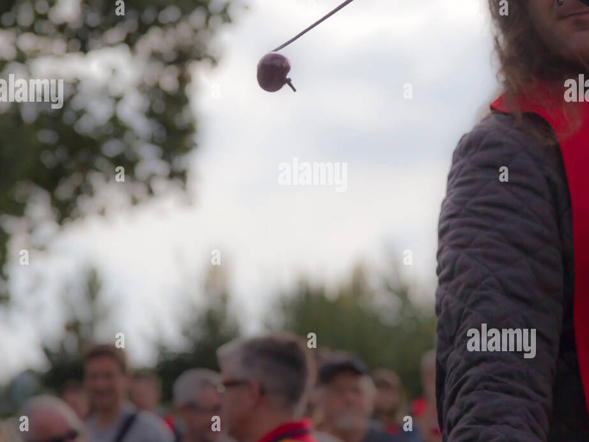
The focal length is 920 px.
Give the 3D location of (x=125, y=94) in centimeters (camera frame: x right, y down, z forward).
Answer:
(-237, -177, 1285)

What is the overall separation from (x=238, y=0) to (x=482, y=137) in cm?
1207

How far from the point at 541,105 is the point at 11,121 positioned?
10895mm

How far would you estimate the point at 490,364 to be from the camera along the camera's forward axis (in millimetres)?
1219

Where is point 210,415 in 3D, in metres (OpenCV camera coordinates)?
(-0.62, 1.42, 6.74)

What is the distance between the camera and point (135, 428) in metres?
6.41

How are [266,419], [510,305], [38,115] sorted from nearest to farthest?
[510,305] → [266,419] → [38,115]

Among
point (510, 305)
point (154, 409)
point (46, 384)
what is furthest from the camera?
point (46, 384)

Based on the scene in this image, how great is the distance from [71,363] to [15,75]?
20.5 metres

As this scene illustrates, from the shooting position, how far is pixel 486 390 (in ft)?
3.98

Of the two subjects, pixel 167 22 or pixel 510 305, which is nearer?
pixel 510 305

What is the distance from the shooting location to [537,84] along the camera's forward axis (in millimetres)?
1534

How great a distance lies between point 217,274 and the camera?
3291cm

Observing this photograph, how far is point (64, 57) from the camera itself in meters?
12.5

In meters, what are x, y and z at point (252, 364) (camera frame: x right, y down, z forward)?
(-0.20, 0.70, 4.48)

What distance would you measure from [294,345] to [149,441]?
214 centimetres

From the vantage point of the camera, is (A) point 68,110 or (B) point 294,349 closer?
(B) point 294,349

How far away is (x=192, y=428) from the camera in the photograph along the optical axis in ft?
22.0

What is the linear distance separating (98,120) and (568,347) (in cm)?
1173

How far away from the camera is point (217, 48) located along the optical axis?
13.1 metres

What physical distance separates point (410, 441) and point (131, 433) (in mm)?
2096

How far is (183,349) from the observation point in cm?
3277
